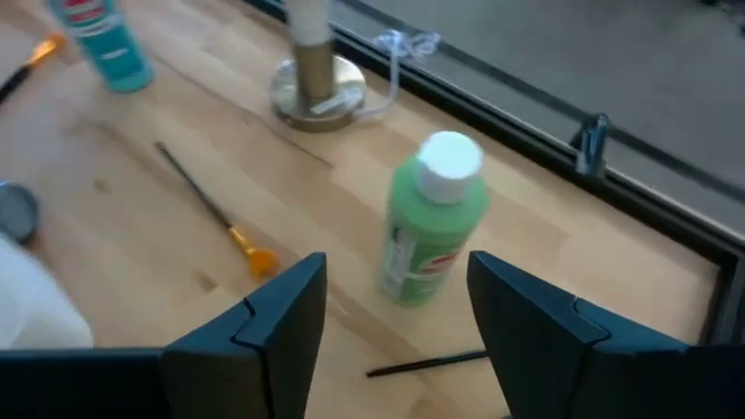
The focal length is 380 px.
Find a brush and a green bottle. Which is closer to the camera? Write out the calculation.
Brush: at (210, 207), depth ~ 33.3 cm
Green bottle: at (431, 221), depth ~ 18.0 cm
Comparison: 18.0 < 33.3
Closer: green bottle
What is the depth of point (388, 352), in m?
0.28
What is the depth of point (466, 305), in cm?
29.7
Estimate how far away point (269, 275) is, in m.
0.30
